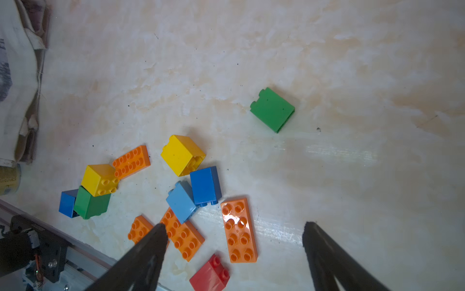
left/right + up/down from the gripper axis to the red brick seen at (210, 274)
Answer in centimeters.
left: 2.8 / down: 13.1
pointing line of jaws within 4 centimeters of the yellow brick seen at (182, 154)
no
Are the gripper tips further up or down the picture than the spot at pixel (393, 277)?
up
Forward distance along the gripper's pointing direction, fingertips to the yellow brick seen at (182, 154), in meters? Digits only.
0.106
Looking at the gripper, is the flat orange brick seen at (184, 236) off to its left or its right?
left
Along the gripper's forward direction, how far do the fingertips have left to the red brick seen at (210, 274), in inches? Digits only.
1.7
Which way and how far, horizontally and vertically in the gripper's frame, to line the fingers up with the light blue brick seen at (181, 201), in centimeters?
left: 7.0 / down: 7.4
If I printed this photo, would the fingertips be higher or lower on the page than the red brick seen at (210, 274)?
higher
